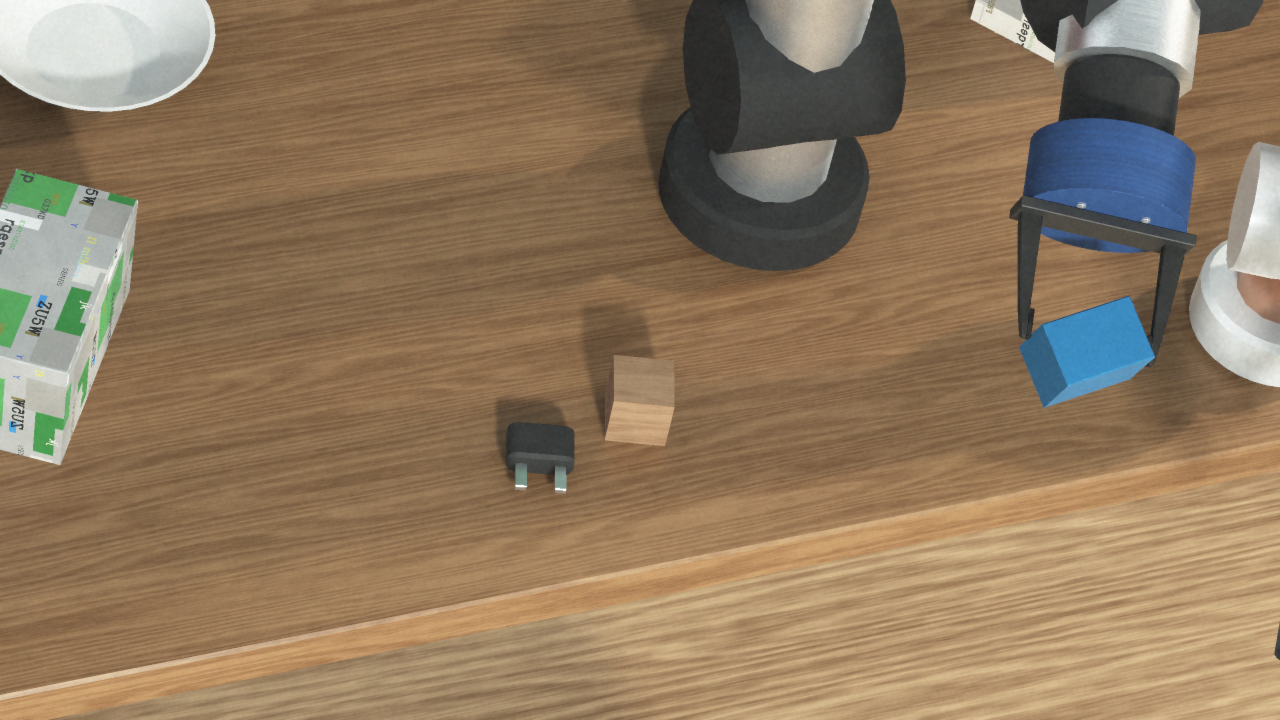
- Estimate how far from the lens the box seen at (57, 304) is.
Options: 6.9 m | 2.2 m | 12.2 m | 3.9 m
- 2.2 m
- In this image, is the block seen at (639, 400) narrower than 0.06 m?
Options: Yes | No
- Yes
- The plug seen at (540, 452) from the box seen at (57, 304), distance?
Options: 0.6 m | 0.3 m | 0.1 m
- 0.3 m
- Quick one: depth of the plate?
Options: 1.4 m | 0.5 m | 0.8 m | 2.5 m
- 2.5 m
